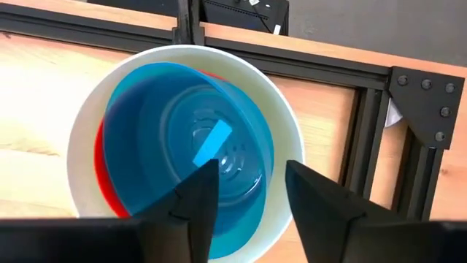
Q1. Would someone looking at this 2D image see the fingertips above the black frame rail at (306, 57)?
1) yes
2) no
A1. 2)

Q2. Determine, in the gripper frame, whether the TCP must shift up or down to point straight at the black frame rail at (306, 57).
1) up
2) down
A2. 1)

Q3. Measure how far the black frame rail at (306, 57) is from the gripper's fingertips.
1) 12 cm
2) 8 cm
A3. 1)

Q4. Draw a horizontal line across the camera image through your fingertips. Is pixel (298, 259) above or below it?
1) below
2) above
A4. 1)

